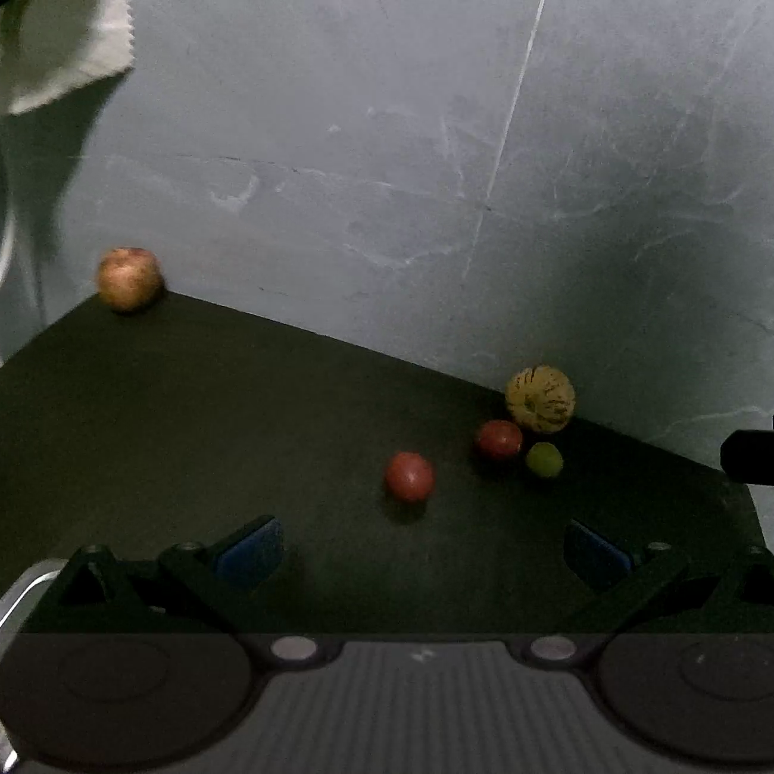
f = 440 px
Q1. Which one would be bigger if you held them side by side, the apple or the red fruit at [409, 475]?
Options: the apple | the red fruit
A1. the apple

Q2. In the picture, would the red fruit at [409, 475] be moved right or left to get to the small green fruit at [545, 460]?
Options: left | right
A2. right

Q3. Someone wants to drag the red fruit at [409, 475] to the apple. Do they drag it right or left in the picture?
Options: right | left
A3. left

